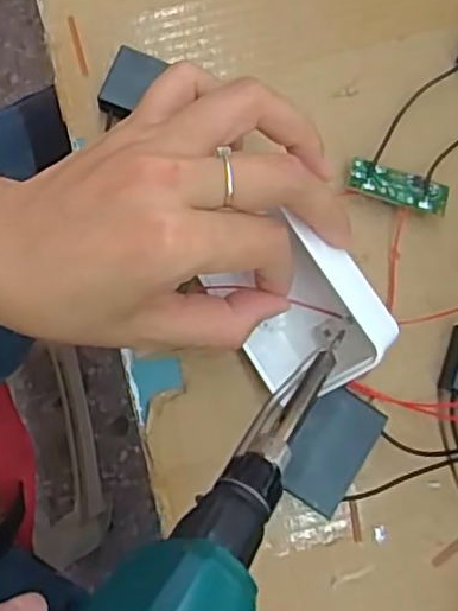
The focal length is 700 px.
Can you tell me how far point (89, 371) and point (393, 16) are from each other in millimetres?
814

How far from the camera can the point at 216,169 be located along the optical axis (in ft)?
0.779

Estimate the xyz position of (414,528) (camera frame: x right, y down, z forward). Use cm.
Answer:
(7.6, 9.2, 31.8)

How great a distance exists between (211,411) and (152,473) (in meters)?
0.037

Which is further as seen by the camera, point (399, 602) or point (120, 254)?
point (399, 602)

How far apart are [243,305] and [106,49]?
14.6cm

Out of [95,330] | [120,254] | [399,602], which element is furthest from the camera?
[399,602]

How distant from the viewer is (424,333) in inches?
12.88

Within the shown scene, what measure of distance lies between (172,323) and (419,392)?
4.88 inches

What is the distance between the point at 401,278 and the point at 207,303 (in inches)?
4.02

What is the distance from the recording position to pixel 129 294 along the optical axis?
23.4cm

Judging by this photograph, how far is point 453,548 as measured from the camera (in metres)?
0.320

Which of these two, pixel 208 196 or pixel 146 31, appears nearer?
pixel 208 196

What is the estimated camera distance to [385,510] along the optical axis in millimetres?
316

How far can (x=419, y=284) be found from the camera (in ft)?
1.075

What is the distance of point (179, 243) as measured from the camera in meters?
0.226

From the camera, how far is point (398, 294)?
32.6cm

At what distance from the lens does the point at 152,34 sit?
0.326 meters

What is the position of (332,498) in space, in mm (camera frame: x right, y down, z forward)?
(40, 76, 299)

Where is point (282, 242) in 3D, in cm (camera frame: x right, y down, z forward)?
(1.9, -2.3, 25.4)

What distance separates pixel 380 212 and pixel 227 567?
0.183m

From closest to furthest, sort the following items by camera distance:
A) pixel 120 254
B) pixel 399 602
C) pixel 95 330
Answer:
pixel 120 254 < pixel 95 330 < pixel 399 602
